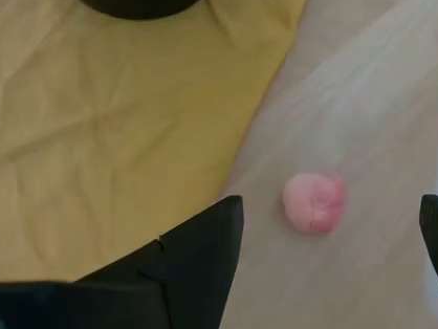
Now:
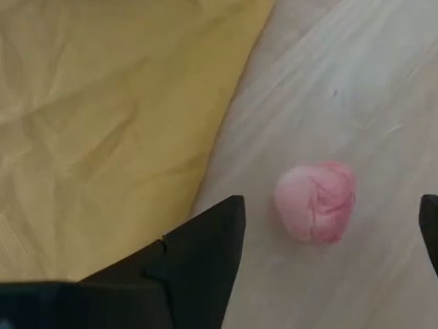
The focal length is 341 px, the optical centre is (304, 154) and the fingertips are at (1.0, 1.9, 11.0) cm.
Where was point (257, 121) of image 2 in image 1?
[272, 135]
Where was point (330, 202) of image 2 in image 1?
[326, 201]
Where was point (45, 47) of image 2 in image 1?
[110, 67]
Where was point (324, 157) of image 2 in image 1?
[323, 167]
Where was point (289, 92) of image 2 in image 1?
[299, 116]
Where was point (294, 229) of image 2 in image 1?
[297, 220]
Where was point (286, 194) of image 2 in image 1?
[292, 192]
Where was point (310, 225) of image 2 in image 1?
[309, 218]
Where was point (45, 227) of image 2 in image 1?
[103, 206]
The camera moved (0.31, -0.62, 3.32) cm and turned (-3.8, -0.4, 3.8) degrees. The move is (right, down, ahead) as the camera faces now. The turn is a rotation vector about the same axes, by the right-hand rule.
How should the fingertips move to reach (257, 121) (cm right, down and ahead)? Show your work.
Match in image 1: (272, 135)
Lens distortion: small
Without the rotation = (272, 135) rotated by (3.8, 0.4, -3.8) degrees = (272, 114)
Disparity in x = 272 - 257 = 15 px
Pixels from centre = 272 - 304 = -32 px
Depth = (focal length * move right - pixels from centre * move ahead) / disparity = (341 * 0.31 - (-32) * 3.32) / 15 = (105.71 - (-106.24)) / 15 = 211.95 / 15 = 14.1 cm
Right of the camera = (x - centre x) * depth / focal length = (257 - 304) * 14.1 / 341 = -1.9 cm
Down from the camera = (y - centre y) * depth / focal length = (121 - 154) * 14.1 / 341 = -1.4 cm
Offset = (right, down, depth) - fingertips = (-1.9, -1.4, 14.1) - (1.0, 1.9, 11.0) = (-2.9, -3.3, 3.1) cm
Is that point where the fingertips would close? no
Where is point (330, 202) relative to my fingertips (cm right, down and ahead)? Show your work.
Match in image 1: (326, 201)
Lens distortion: small
Without the rotation = (326, 201) rotated by (3.8, 0.4, -3.8) degrees = (331, 177)
Disparity in y = 177 - 202 = -25 px
Pixels from centre = 177 - 154 = 23 px
Depth = (focal length * move down - pixels from centre * move ahead) / disparity = (341 * (-0.62) - 23 * 3.32) / (-25) = (-211.42 - 76.36) / (-25) = -287.78 / (-25) = 11.5 cm
Right of the camera = (x - centre x) * depth / focal length = (330 - 304) * 11.5 / 341 = 0.9 cm
Down from the camera = (y - centre y) * depth / focal length = (202 - 154) * 11.5 / 341 = 1.6 cm
Offset = (right, down, depth) - fingertips = (0.9, 1.6, 11.5) - (1.0, 1.9, 11.0) = (-0.1, -0.3, 0.5) cm
Is that point where the fingertips would close? maybe
